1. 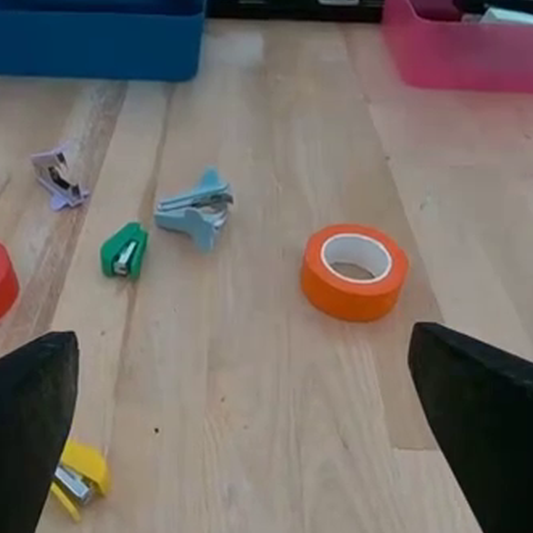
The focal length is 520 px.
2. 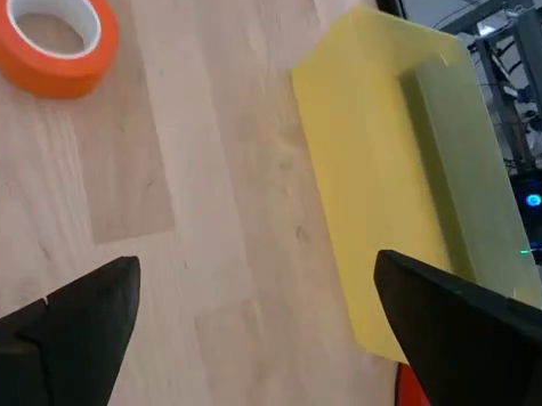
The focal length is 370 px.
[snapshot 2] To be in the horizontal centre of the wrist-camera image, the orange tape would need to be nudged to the right.
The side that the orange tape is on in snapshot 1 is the right.
